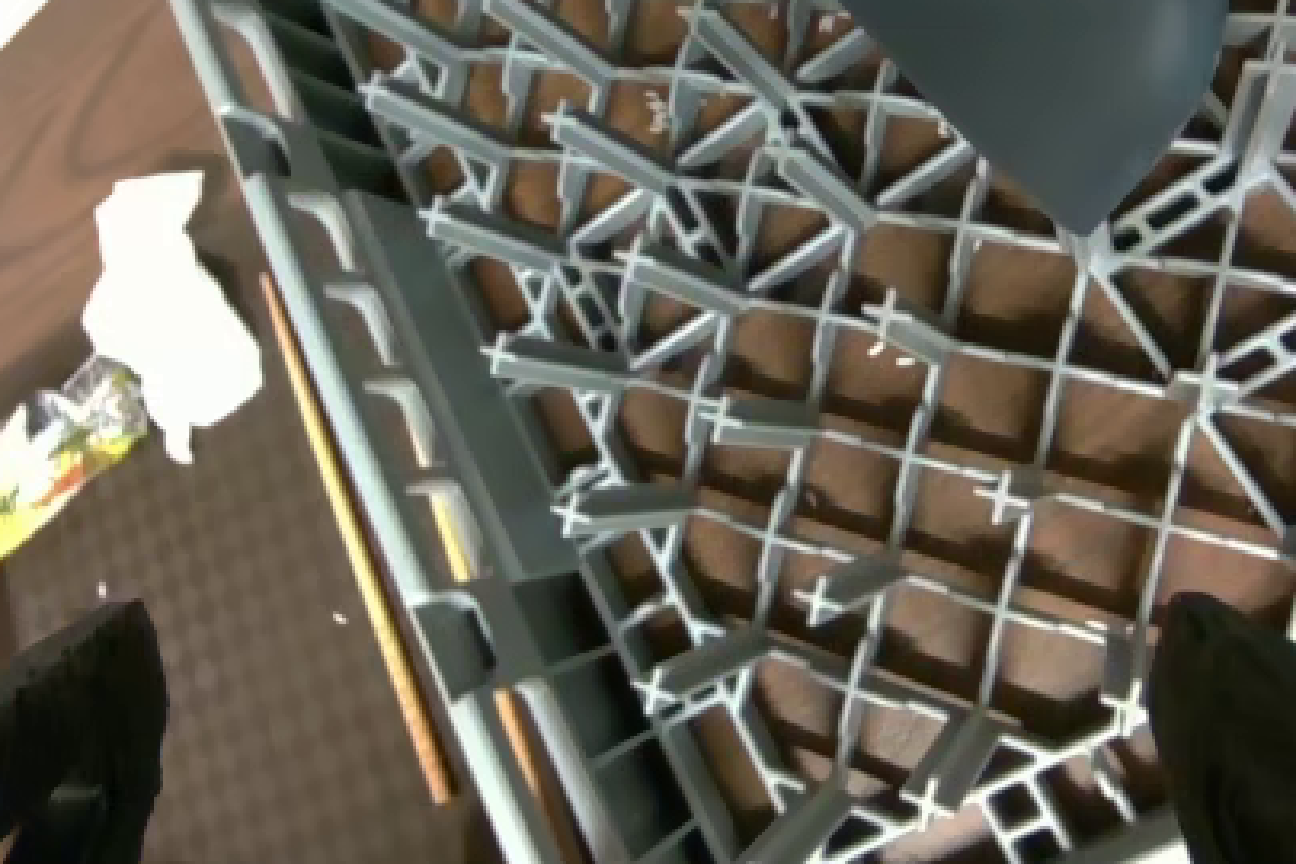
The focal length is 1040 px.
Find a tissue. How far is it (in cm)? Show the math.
Location: (158, 321)
Endpoints: (120, 185), (200, 424)
Apparent span = sqrt((200 - 120)**2 + (424 - 185)**2) = 252 px
True span ~ 11.9 cm
Depth = focal length * true span / apparent span = 1040 * 11.9 / 252 = 49.1 cm
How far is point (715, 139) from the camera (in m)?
0.376
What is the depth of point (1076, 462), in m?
0.318
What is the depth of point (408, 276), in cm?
39.4
